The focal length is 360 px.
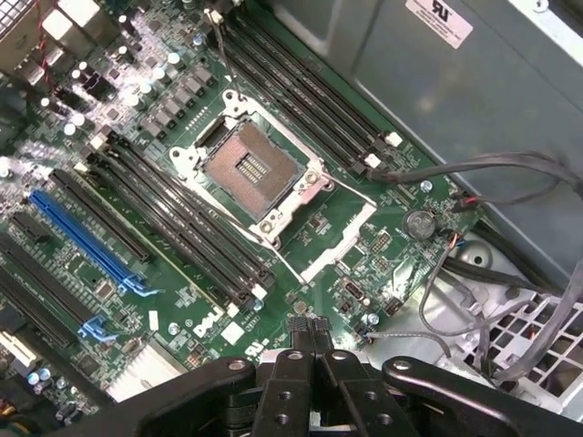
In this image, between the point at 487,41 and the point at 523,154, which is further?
the point at 523,154

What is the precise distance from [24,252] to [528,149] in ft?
1.053

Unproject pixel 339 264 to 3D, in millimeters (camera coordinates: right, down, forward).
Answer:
(34, 29, 254)

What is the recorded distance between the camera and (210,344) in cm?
25.3

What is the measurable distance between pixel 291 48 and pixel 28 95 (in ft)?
0.620

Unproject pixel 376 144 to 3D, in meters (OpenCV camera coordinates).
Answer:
(0.056, -0.051, 0.234)

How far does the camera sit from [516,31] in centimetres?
12.6

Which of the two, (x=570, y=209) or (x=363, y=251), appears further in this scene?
(x=363, y=251)

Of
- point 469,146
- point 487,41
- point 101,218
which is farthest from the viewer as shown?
point 101,218

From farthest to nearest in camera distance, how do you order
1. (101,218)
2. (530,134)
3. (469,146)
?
(101,218) > (469,146) > (530,134)

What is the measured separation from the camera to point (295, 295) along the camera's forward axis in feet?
0.830

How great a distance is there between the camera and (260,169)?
253 millimetres

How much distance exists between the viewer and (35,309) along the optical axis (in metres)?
0.247

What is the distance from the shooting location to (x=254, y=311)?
25.3cm

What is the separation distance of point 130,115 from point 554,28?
0.245m

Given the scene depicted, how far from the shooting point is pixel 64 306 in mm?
244

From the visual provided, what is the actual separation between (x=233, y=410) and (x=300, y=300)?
16.0 cm

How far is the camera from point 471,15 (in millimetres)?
136

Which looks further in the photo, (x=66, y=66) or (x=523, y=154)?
(x=66, y=66)

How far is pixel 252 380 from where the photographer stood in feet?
0.325

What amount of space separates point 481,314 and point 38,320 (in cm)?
31.6

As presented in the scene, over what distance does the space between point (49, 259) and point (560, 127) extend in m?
0.311

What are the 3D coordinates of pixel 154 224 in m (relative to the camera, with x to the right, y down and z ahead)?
(-0.095, 0.001, 0.250)
